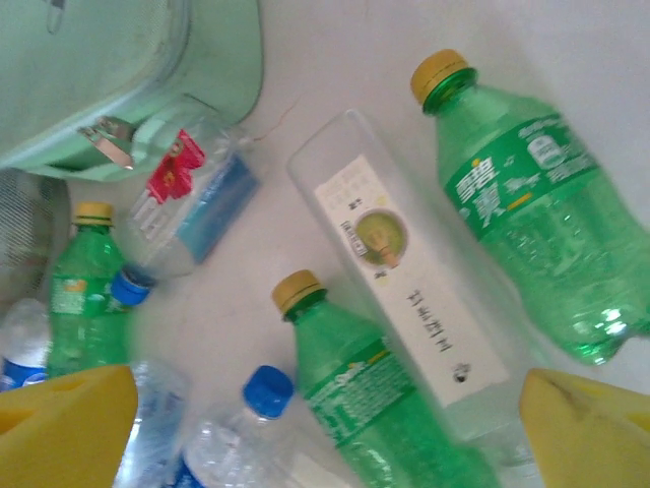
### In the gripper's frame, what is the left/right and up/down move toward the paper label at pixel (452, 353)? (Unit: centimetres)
right: 5.5, down: 4.9

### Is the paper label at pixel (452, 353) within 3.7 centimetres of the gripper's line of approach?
No

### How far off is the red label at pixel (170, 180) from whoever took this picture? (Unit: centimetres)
27.2

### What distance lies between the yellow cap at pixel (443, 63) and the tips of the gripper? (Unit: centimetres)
17.4

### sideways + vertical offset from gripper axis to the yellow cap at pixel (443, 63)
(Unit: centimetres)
right: 5.8, up: 6.4

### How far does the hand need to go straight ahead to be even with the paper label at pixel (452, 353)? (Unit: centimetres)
6.7

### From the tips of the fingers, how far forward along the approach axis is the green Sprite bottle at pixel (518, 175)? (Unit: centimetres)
9.2

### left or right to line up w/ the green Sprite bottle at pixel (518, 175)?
right

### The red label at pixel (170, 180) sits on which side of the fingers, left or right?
left

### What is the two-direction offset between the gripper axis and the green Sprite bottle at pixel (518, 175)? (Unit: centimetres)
right: 7.9, up: 2.4

